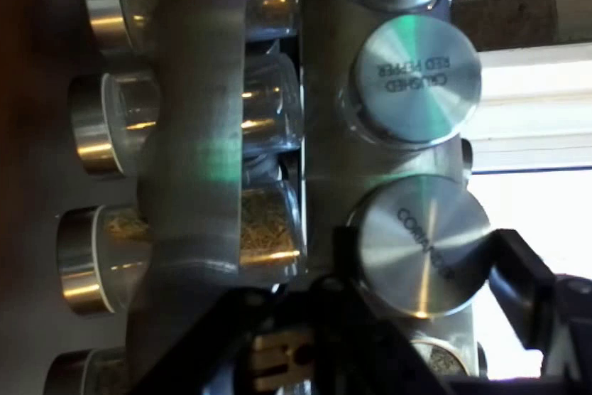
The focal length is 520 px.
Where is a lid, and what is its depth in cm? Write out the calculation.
Pixel: (424, 258)
Edges: (422, 175), (425, 317)
Size in the image = √((425 - 422)² + (317 - 175)²) = 142 px
True size ≈ 4.2 cm
Depth = focal length × true size / size in the image = 520 × 4.2 / 142 = 15.4 cm
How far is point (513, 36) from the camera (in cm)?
42.1
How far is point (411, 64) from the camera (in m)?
0.166
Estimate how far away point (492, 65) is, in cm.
39.4
